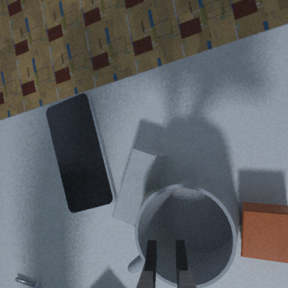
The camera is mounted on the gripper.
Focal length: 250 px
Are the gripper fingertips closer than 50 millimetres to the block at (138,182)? no
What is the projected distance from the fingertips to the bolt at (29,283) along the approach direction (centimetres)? 13.8
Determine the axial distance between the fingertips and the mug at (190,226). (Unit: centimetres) 10.0
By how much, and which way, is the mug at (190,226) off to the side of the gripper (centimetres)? right: 2.9
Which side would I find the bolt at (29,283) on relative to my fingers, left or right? left
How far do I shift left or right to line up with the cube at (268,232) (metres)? right: 0.092
